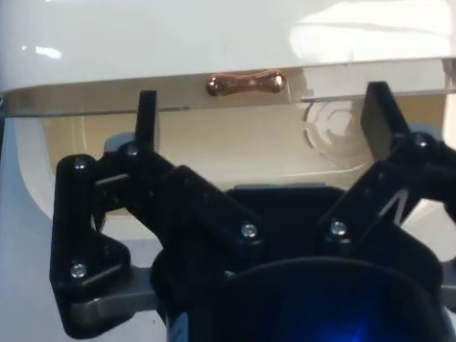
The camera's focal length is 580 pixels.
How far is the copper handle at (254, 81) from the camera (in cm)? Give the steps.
True span ≈ 4.3 cm
Edge pixels: (206, 85), (285, 80)
Span in pixels = √((285 − 206)² + (85 − 80)²) = 79 px
Depth = focal length × true span ÷ span in pixels = 580 × 4.3 ÷ 79 = 31.6 cm
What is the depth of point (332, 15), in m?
0.312
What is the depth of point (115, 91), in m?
0.325
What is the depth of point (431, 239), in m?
0.576
